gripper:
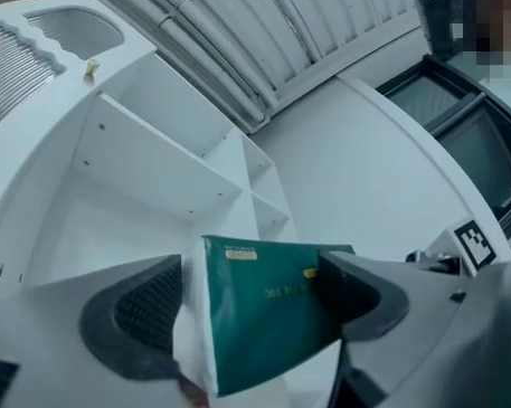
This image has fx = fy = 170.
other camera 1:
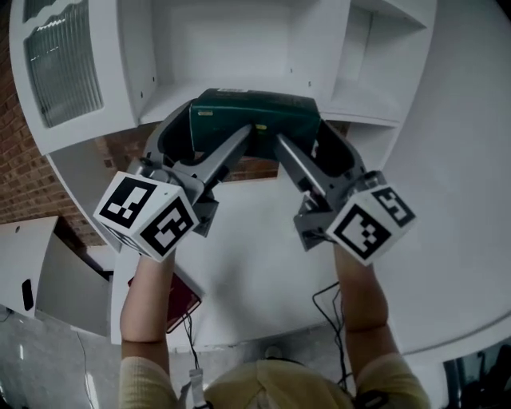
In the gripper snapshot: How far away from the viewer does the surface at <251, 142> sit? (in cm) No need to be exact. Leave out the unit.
74
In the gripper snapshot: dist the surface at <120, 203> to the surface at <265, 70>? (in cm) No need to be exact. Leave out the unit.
167
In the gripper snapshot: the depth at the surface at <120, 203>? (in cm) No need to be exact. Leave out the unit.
39
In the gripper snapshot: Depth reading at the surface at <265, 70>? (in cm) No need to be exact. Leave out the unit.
133
